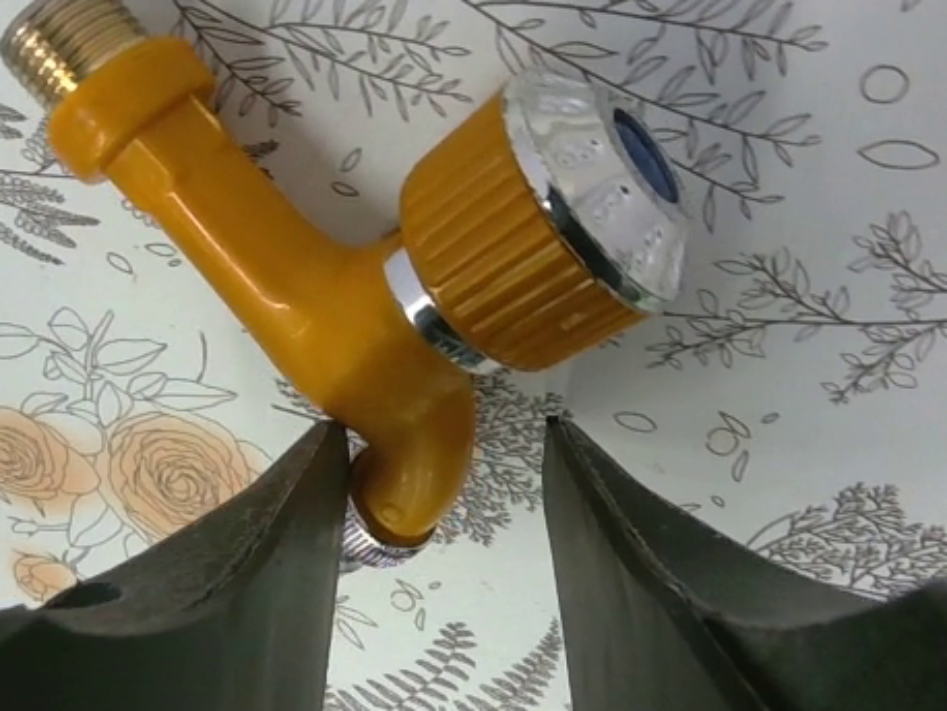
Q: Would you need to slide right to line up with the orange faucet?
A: yes
